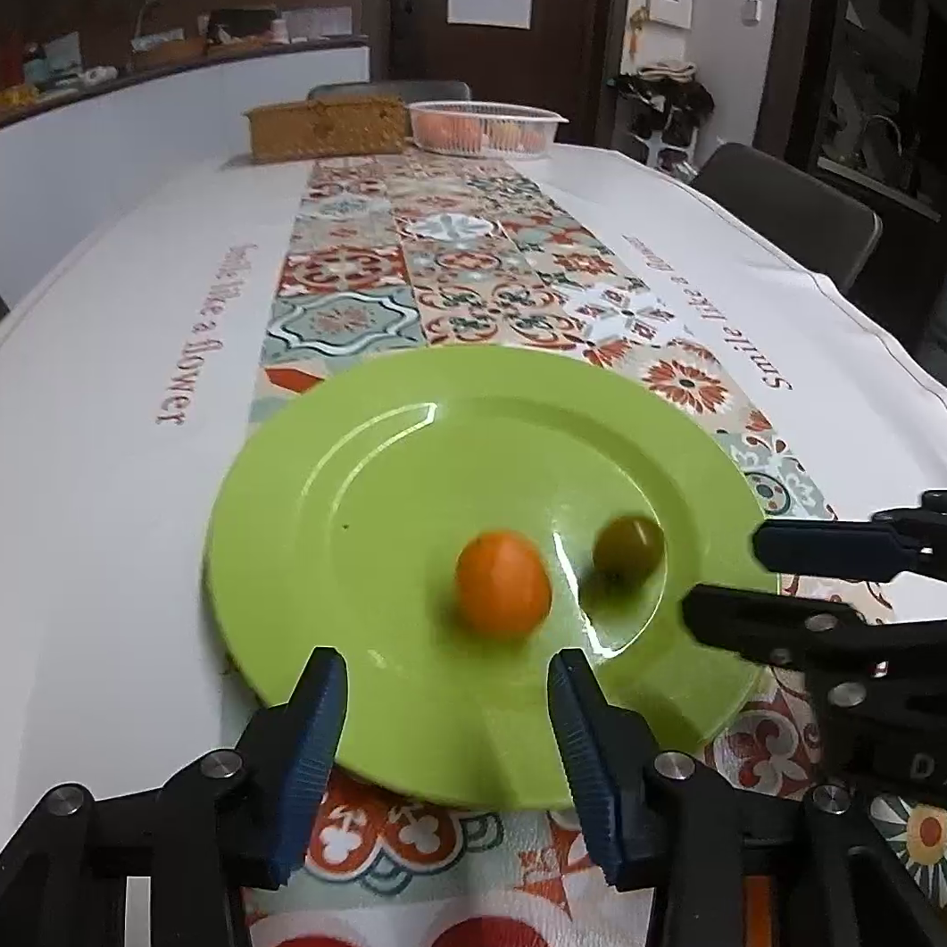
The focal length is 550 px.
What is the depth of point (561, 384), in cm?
26.0
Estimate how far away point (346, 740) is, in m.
0.143
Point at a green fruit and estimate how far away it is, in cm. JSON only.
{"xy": [629, 550], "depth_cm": 18.7}
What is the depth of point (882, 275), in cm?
163.7
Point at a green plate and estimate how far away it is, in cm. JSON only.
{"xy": [346, 514], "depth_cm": 21.4}
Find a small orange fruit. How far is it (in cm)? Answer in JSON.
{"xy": [505, 594], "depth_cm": 16.7}
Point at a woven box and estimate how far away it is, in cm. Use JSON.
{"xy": [286, 131], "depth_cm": 68.0}
